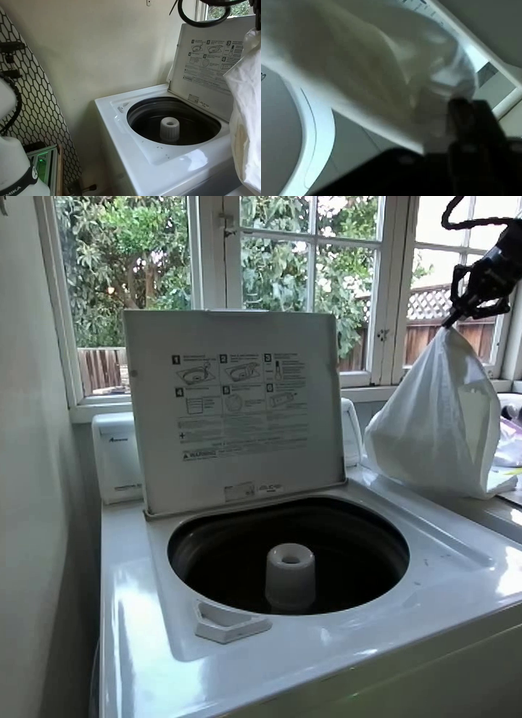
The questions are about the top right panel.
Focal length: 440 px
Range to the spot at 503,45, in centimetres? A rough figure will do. 45
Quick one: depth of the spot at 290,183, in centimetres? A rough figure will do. 54
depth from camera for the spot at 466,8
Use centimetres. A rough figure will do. 47
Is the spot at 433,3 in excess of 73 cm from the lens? Nope.
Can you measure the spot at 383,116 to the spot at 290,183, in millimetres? 397
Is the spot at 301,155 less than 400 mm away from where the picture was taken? Nope.
